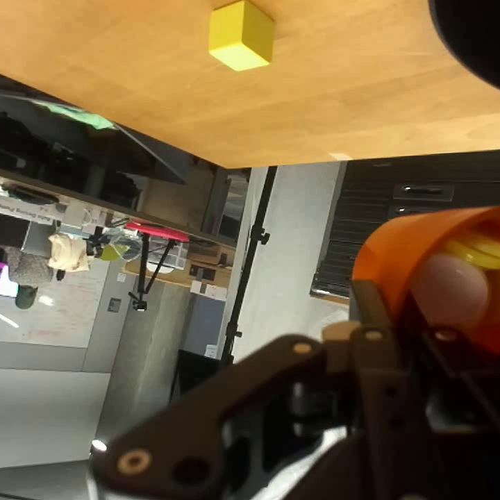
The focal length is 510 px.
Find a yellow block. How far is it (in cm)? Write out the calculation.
Location: (241, 25)
Opposite edges: (210, 34), (273, 37)
Span in pixels = √((273 - 210)² + (37 - 34)²) = 63 px
Real span ≈ 4.3 cm
Depth = focal length · real span / span in pixels = 510 · 4.3 / 63 = 34.8 cm
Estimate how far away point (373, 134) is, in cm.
51.4
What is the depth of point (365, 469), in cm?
7.9
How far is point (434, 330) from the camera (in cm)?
13.2
